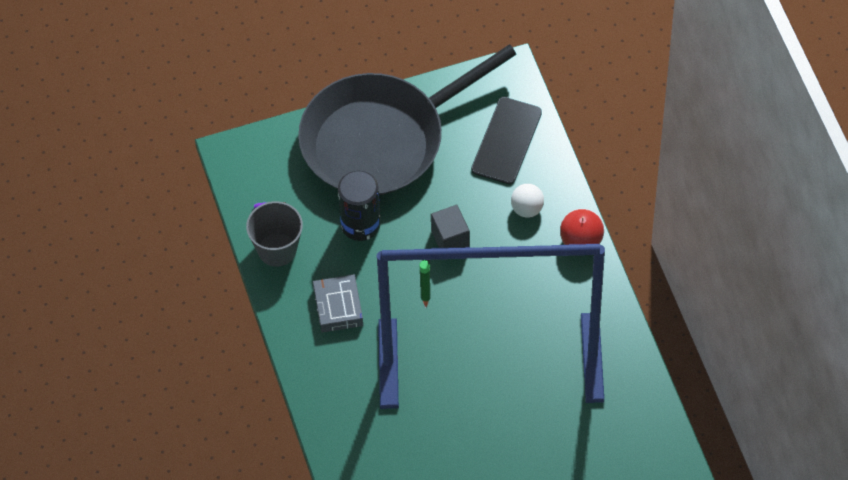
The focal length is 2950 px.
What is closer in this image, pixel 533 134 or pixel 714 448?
pixel 533 134

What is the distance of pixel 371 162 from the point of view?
195.15 inches

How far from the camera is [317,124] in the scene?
498.6 centimetres

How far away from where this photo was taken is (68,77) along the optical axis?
19.962ft

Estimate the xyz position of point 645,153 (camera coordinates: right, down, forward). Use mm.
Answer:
(447, -175, 5966)

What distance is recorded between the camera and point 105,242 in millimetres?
5883

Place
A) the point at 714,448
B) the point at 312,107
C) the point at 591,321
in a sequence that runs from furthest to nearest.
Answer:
the point at 714,448, the point at 312,107, the point at 591,321

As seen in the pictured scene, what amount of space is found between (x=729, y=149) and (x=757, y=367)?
464 mm

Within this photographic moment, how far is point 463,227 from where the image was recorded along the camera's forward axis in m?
4.826

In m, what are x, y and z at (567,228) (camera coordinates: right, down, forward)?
(0.234, -0.019, 4.822)

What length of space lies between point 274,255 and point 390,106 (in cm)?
37.2

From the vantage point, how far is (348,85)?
5001 millimetres

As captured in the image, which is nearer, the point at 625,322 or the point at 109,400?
the point at 625,322

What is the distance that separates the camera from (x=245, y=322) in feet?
18.978

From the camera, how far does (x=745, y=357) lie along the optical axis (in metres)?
5.381

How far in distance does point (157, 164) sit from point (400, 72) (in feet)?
1.761

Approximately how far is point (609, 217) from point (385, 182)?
1.050 metres
